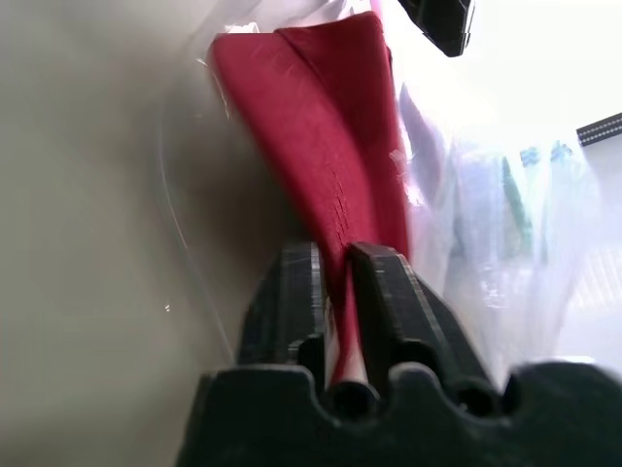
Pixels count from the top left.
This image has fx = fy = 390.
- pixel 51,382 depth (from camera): 9.0 centimeters.
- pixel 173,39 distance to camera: 15.6 centimeters.
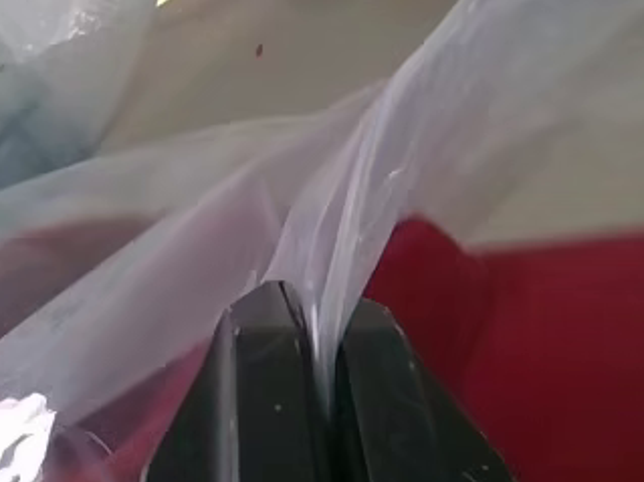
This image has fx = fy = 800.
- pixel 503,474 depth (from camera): 6.8 centimeters.
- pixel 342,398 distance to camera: 7.3 centimeters.
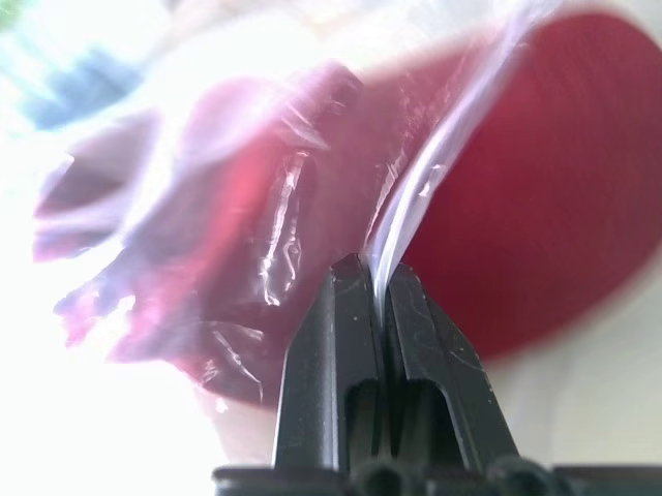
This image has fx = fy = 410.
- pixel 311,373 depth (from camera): 6.2 centimeters.
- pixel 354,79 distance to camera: 13.0 centimeters.
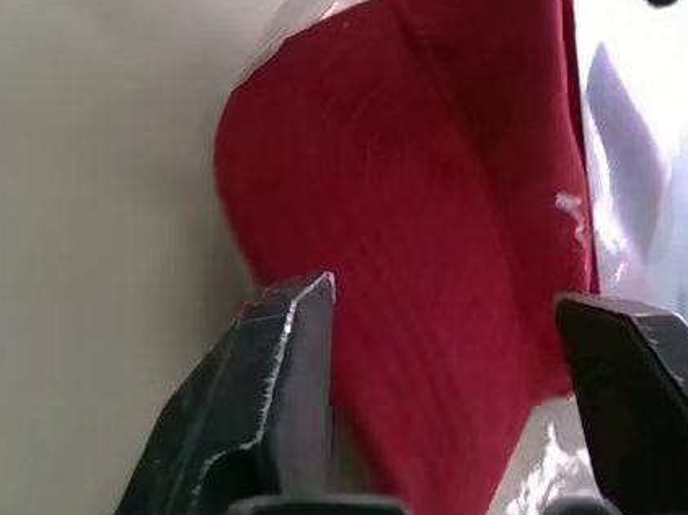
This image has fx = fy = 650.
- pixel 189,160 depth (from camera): 15.5 centimeters.
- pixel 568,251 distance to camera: 16.9 centimeters.
